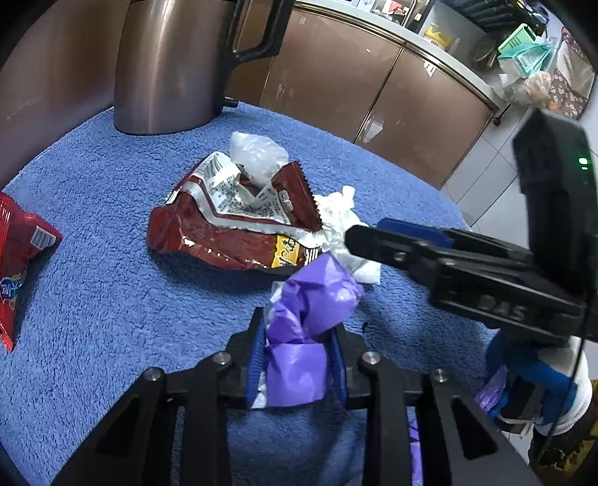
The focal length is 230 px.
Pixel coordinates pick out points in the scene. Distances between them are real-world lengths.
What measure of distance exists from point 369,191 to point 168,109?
243 mm

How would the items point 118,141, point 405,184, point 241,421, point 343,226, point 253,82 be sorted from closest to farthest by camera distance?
1. point 241,421
2. point 343,226
3. point 118,141
4. point 405,184
5. point 253,82

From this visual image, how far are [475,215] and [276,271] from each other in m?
0.991

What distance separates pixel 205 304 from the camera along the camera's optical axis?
0.390 ft

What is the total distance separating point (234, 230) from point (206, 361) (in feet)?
0.256

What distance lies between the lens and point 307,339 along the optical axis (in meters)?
0.097

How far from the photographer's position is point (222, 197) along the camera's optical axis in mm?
150

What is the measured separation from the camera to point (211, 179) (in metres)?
0.143

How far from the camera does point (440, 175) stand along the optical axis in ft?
2.879

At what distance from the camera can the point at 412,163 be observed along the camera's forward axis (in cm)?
89.3

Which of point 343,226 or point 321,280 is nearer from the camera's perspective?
point 321,280

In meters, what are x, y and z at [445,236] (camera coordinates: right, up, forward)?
(0.102, 0.005, 0.140)

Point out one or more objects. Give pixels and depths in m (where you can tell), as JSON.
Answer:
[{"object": "torn dark red snack wrapper", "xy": [224, 232], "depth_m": 0.127}, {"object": "red packet", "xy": [15, 263]}, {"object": "crumpled purple plastic bag", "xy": [300, 323], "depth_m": 0.098}, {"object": "tissue", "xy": [338, 213], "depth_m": 0.154}, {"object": "blue towel", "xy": [91, 301]}, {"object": "tall metal jug", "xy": [167, 65]}]

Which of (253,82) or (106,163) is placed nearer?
(106,163)

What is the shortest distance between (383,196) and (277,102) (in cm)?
83.4

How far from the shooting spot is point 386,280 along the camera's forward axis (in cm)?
17.1

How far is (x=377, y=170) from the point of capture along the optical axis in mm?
299

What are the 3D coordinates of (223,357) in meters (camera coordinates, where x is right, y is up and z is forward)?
(-0.027, -0.041, 0.074)
